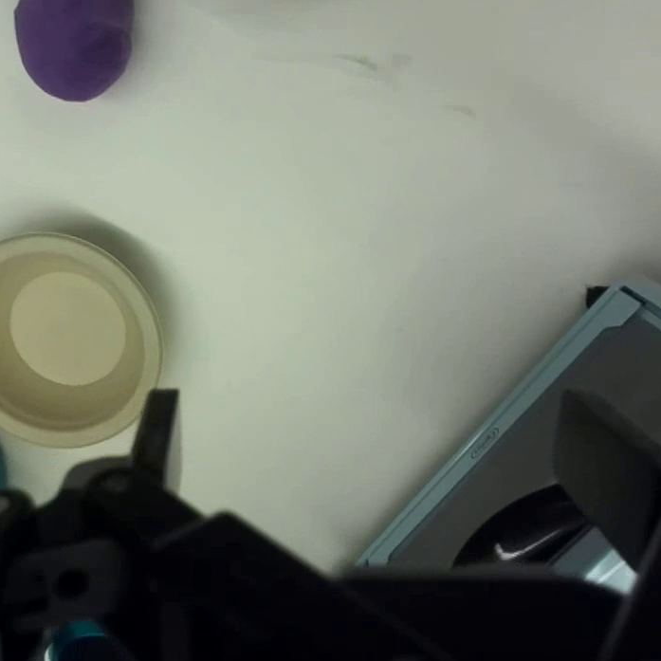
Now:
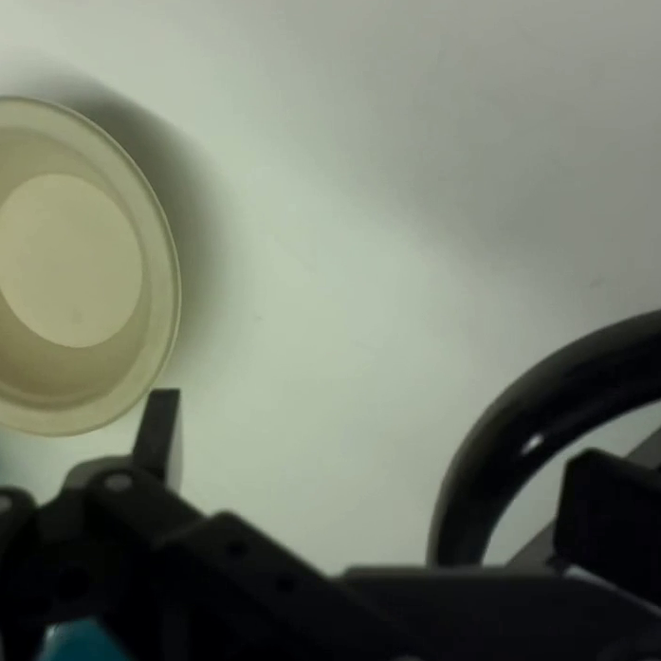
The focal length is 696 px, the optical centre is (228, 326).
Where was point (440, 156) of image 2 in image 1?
[312, 260]
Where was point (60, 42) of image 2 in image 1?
[61, 186]
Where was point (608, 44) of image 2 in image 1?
[396, 201]
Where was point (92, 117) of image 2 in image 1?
[86, 234]
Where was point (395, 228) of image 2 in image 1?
[288, 300]
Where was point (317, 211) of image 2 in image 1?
[240, 291]
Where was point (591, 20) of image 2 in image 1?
[387, 189]
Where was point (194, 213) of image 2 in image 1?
[160, 294]
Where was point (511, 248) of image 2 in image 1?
[354, 310]
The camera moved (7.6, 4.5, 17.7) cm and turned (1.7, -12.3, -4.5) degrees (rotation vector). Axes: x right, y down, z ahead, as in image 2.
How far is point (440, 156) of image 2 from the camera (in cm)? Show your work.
In image 1: (312, 260)
Lens distortion: small
Corrected for the turn = (312, 260) rotated by (-1.7, 12.3, 4.5) degrees = (474, 291)
Shift in y = 291 - 156 = 135 px
Pixels from centre = 291 - 326 = -35 px
Depth = (focal length * move down - pixels from centre * move ahead) / shift = (696 * 4.5 - (-35) * 17.7) / 135 = (3132 - (-619.5)) / 135 = 3751.5 / 135 = 27.8 cm
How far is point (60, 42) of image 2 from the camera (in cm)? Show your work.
In image 1: (61, 186)
Lens distortion: small
Corrected for the turn = (61, 186) rotated by (-1.7, 12.3, 4.5) degrees = (224, 204)
Shift in x = 224 - 60 = 164 px
Pixels from centre = 224 - 228 = -4 px
Depth = (focal length * move right - pixels from centre * move ahead) / shift = (696 * 7.6 - (-4) * 17.7) / 164 = (5289.6 - (-70.8)) / 164 = 5360.4 / 164 = 32.7 cm
